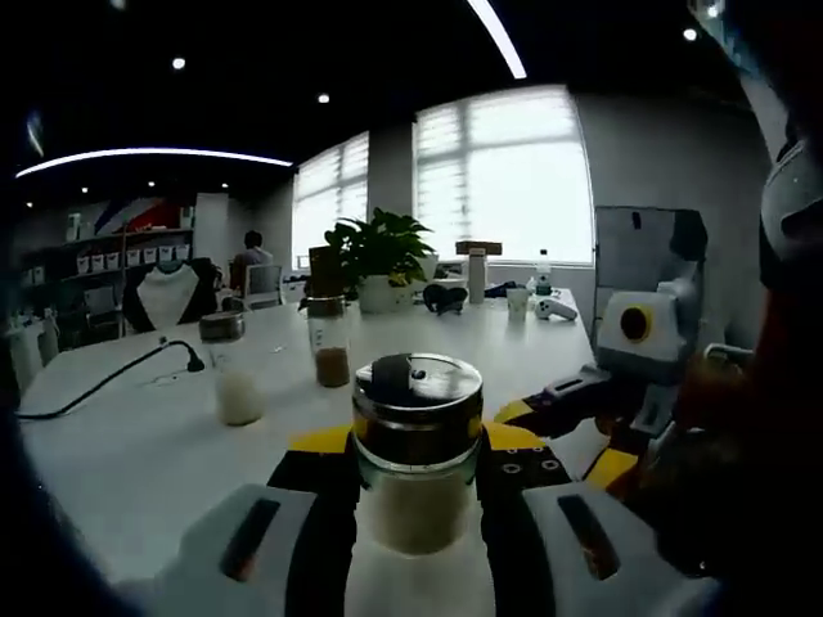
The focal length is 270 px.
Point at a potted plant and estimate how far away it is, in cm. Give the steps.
Pixel: (378, 251)
Endpoints: (371, 221), (406, 302)
Span in pixels = √((406 − 371)² + (302 − 221)²) = 88 px
Real span ≈ 31.2 cm
Distance = focal length × real span / span in pixels = 270 × 31.2 / 88 = 95.7 cm
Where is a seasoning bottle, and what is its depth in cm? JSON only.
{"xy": [418, 401], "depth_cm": 7.6}
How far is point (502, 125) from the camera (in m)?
2.026
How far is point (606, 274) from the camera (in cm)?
156.2
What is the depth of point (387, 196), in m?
2.764
